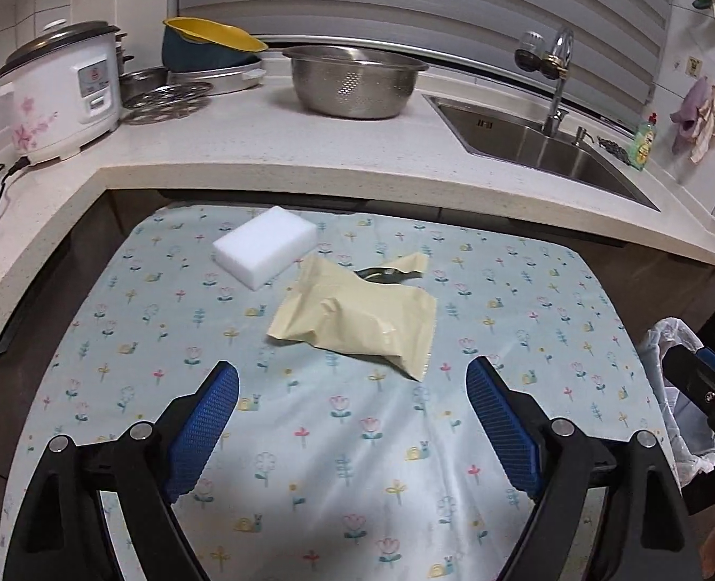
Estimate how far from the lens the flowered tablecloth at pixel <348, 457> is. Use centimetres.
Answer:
22.0 cm
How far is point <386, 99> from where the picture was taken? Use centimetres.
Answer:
49.7 cm
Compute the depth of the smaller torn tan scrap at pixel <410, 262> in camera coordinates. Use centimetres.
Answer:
33.9 cm
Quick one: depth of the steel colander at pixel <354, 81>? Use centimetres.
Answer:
45.8 cm
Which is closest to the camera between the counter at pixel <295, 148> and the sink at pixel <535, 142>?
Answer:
the counter
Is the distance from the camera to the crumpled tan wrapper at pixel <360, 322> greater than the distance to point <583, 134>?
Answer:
nope
